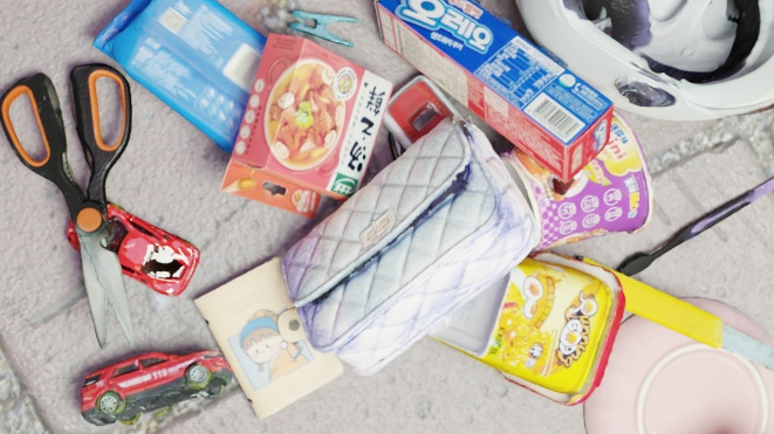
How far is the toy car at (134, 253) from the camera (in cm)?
86.1
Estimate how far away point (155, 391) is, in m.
0.836
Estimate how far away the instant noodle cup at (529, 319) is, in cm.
86.0
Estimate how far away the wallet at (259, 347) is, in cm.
88.8
